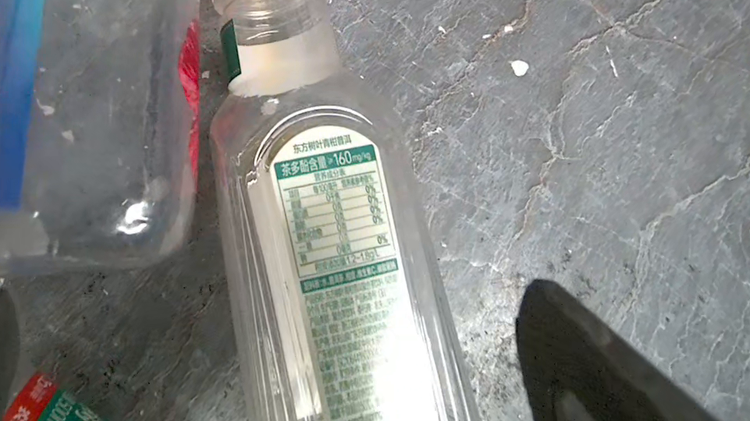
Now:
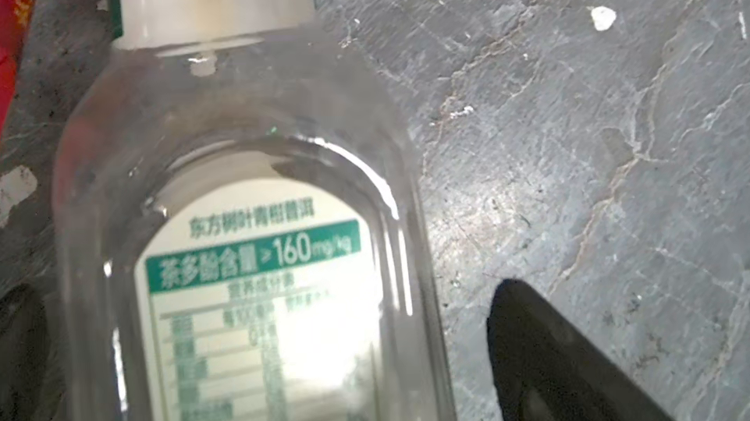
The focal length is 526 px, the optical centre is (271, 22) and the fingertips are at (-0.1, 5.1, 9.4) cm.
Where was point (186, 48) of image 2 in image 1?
[264, 96]
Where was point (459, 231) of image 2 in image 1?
[442, 209]
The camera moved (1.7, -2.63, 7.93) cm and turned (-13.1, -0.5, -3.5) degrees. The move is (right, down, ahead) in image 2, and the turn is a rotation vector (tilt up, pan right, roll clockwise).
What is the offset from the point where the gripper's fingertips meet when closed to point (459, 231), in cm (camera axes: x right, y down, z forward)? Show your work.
In image 1: (442, 209)
Lens distortion: small
Without the rotation = (442, 209) rotated by (13.1, 0.5, 3.5) degrees = (430, 92)
Disparity in y = 92 - 231 = -139 px
Pixels from centre = 92 - 22 = 70 px
Depth = (focal length * move down - pixels from centre * move ahead) / disparity = (526 * (-2.63) - 70 * 7.93) / (-139) = (-1383.38 - 555.1) / (-139) = -1938.48 / (-139) = 13.9 cm
Right of the camera ≈ 5.0 cm
Down from the camera ≈ 5.2 cm
From the fingertips = (right, down, depth) - fingertips = (5.0, 5.2, 13.9) - (-0.1, 5.1, 9.4) = (5.1, 0.1, 4.5) cm
Is that point where the fingertips would close? no
